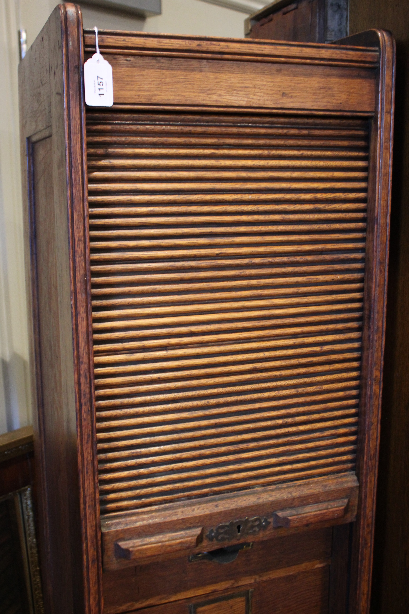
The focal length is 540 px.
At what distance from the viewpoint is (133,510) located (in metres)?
0.91

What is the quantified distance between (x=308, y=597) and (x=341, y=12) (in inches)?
47.8

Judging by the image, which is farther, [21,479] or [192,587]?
[21,479]

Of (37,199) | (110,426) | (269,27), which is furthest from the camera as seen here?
(269,27)

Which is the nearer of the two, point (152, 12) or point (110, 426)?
point (110, 426)

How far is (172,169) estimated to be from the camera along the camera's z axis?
87 centimetres

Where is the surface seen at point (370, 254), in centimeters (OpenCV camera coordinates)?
(30, -10, 99)

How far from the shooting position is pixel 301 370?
0.99 meters

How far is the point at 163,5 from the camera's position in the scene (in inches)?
60.4

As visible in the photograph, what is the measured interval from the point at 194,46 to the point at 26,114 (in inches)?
16.6

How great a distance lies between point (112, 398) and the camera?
2.91 feet

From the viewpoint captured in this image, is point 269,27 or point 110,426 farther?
point 269,27

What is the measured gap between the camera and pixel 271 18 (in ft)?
4.18

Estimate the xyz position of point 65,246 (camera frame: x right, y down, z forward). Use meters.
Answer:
(-0.21, -0.09, 0.83)

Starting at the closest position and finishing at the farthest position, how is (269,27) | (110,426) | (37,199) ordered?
(110,426)
(37,199)
(269,27)

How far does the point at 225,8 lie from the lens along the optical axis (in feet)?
5.50

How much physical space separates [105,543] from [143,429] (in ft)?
0.65

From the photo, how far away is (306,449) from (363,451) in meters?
0.11

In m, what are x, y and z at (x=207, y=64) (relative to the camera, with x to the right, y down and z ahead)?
(0.00, -0.38, 0.85)

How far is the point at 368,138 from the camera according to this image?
0.98 metres

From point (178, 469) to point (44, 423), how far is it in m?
0.35

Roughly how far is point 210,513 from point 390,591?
51cm

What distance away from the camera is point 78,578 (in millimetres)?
933
